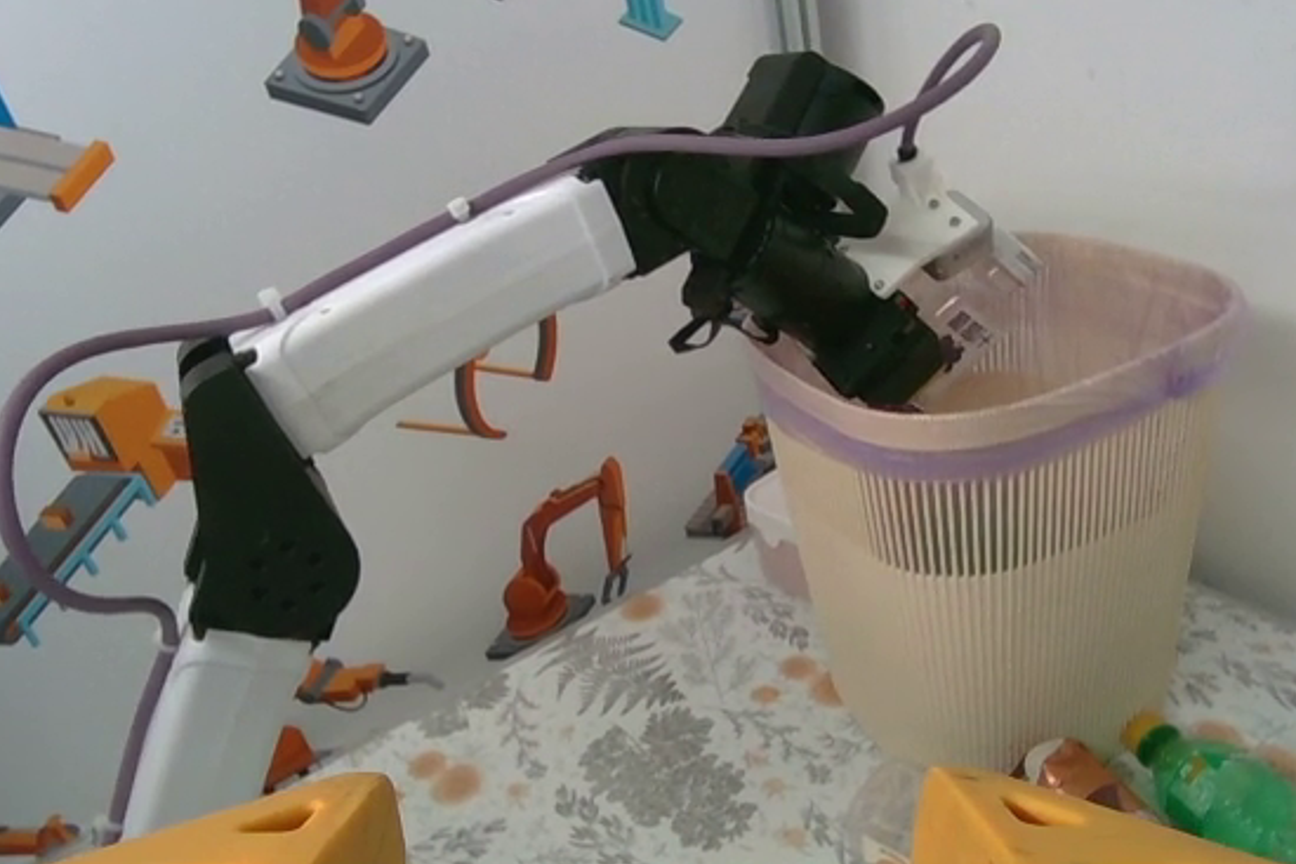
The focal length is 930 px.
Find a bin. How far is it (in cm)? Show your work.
Pixel: (997, 540)
Edges: (802, 557), (1205, 461)
Span in the image = √((1205 - 802)² + (557 - 461)²) = 414 px
True span ≈ 23.6 cm
Distance from the camera = focal length · true span / span in the image = 930 · 23.6 / 414 = 53.0 cm
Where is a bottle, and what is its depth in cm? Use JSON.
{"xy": [1224, 796], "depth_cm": 51.1}
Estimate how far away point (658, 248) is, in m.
0.450
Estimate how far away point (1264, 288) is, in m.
0.644
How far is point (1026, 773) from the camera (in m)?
0.555
